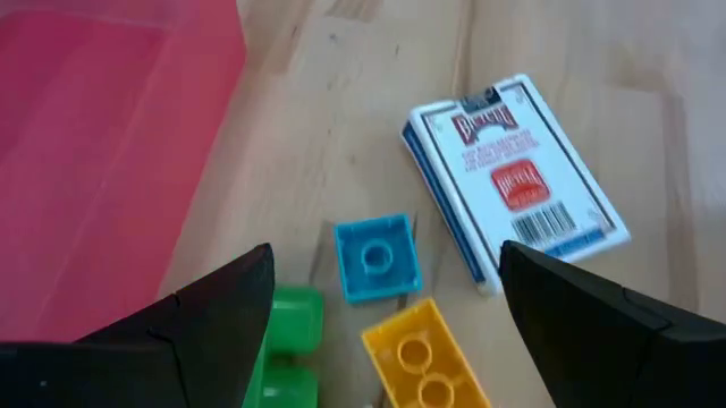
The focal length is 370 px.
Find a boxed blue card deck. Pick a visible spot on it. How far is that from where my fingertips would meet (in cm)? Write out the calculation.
Where the fingertips would meet: at (397, 266), depth ~ 10.9 cm
Boxed blue card deck: at (516, 180), depth ~ 16.4 cm
Forward = object depth - fingertip depth = 16.4 - 10.9 = 5.5 cm
Right of the fingertips ~ 5.9 cm
Down from the fingertips ~ -2.9 cm
Straight-line distance = sqrt(forward**2 + right**2 + down**2) = sqrt(5.5**2 + 5.9**2 + (-2.9)**2) = 8.6 cm
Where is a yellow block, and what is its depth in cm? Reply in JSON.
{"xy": [422, 357], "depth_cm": 13.9}
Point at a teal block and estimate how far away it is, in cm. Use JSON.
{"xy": [377, 260], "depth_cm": 15.2}
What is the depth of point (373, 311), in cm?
16.6
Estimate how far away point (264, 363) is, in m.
0.136
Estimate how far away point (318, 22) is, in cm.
22.4
